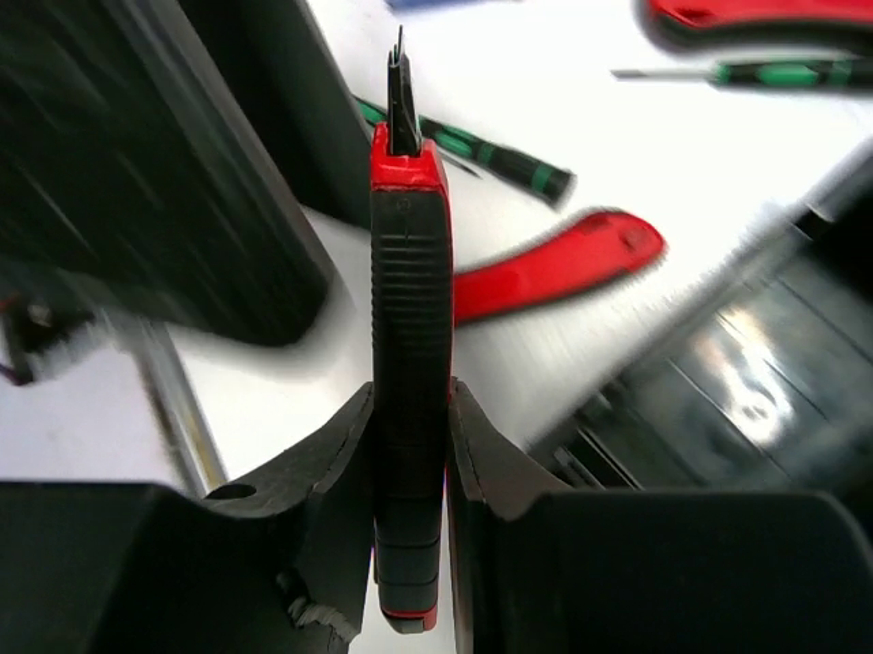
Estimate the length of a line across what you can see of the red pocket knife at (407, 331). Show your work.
Physical size ≈ 1.6 cm
Edges: (373, 332), (452, 331)
Apparent size = √((452 − 373)² + (332 − 331)²) = 79 px
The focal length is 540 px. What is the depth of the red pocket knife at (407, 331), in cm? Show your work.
Depth = focal length × physical size / apparent size = 540 × 1.6 / 79 = 10.9 cm
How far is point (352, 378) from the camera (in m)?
0.326
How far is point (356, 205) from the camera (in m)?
0.132
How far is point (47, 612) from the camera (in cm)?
2.9
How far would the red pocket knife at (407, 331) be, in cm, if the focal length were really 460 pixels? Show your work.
Depth = focal length × physical size / apparent size = 460 × 1.6 / 79 = 9.3 cm
